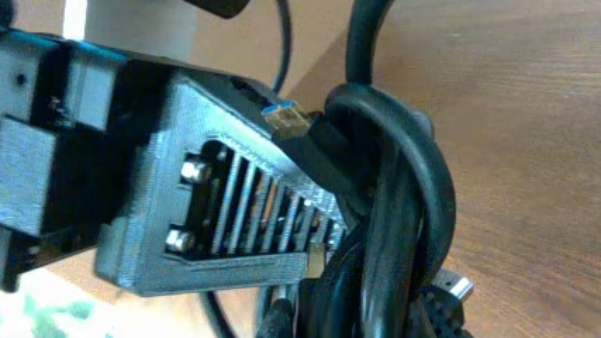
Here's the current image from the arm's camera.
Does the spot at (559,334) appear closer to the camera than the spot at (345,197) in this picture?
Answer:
No
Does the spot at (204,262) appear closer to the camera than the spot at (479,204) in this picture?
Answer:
Yes
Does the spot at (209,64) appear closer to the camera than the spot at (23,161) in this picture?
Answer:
No
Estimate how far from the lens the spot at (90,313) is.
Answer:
Relative to the camera, the spot at (90,313) sits at a depth of 2.514 meters.
